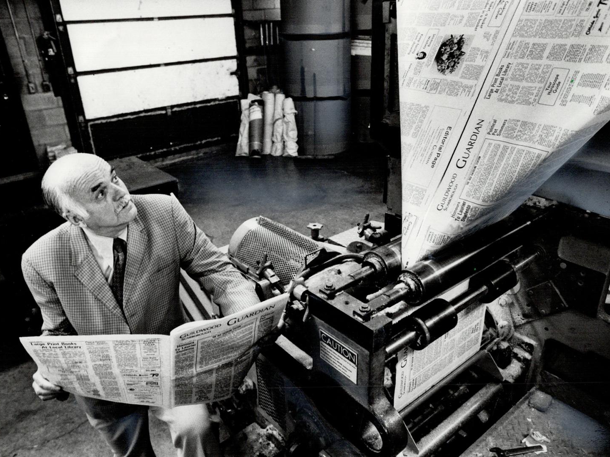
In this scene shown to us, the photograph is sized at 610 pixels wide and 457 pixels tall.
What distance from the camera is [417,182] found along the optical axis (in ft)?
3.67

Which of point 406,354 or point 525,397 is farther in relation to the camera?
point 525,397

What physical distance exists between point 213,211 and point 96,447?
105 inches

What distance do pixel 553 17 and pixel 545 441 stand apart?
1.24 meters

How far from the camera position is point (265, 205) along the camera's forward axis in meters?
4.40

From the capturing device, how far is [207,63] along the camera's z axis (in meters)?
5.69

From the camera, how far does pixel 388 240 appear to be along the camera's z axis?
4.77ft

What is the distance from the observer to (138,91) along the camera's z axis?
5.26m

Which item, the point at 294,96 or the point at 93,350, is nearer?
the point at 93,350

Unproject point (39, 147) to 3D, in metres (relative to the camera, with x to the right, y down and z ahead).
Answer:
(-2.74, -0.84, 4.58)

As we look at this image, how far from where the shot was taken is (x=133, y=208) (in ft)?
4.53

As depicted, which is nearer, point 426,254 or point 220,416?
point 426,254

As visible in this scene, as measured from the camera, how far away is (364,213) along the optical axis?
4144 mm

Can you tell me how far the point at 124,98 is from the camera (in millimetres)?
5170

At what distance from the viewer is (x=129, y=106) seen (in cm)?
522

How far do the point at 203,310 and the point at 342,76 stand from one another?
13.5ft

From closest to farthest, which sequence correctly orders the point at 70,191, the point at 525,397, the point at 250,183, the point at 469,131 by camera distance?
the point at 469,131, the point at 70,191, the point at 525,397, the point at 250,183

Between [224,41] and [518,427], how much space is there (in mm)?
5598

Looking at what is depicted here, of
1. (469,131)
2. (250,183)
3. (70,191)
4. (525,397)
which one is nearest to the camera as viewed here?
(469,131)

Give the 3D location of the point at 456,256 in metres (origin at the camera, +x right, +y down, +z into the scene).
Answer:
(0.37, 0.07, 1.07)

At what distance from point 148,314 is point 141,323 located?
4 cm

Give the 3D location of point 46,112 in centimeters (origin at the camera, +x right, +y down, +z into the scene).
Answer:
(-264, -119, 455)

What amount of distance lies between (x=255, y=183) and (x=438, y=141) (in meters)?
3.97
